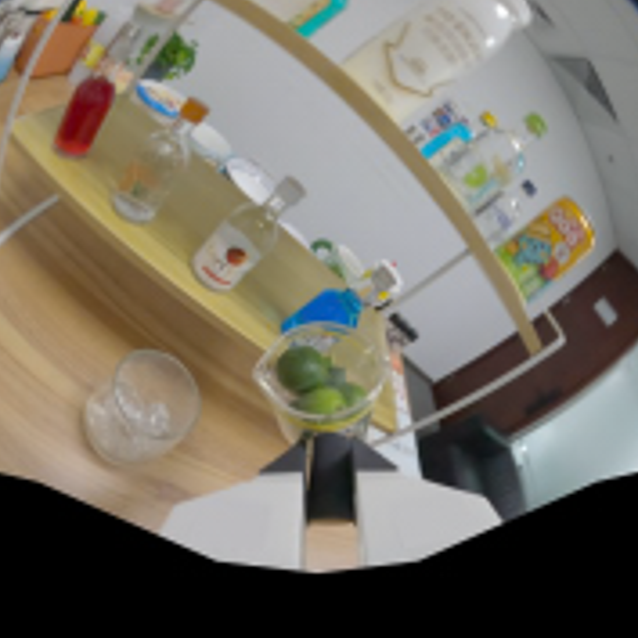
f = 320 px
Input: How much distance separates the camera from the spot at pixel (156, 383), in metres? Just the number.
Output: 0.22
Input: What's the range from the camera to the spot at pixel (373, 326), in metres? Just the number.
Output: 0.42
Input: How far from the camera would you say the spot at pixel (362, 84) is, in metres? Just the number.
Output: 0.13
